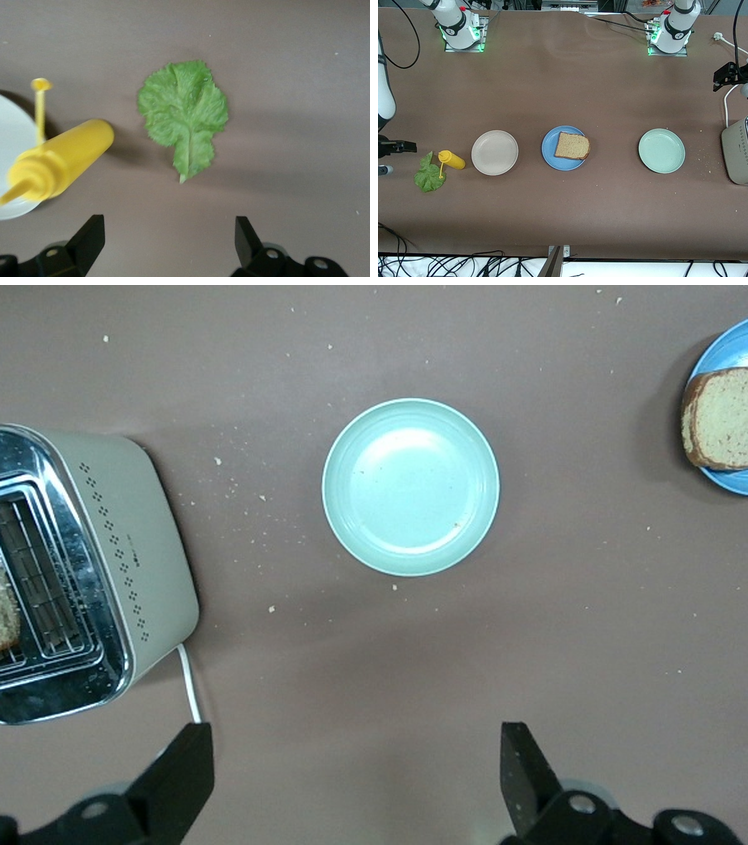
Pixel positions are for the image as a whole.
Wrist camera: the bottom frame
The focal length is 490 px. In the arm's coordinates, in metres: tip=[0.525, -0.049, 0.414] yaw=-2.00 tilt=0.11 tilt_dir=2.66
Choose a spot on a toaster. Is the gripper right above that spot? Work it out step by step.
Toaster: pixel (71, 575)
Going straight down, the gripper lands at: (381, 532)
Offset right in the picture: about -0.251 m
Offset up in the picture: about 0.001 m
Picture right, in the arm's axes = (cos(yaw), sin(yaw)) = (cos(-2.00), sin(-2.00)) = (-0.416, -0.909)
Picture up, in the arm's axes = (-sin(yaw), cos(yaw)) = (0.909, -0.416)
Move = offset right * picture right + offset up * picture up = -0.251 * (-0.416, -0.909) + 0.001 * (0.909, -0.416) = (0.105, 0.228) m
Target = tip + move = (0.525, -0.049) + (0.105, 0.228) = (0.630, 0.179) m
Distance to move = sqrt(0.105^2 + 0.228^2) = 0.251 m
Lined up (within 0.02 m)? 0.251 >= 0.02, so no
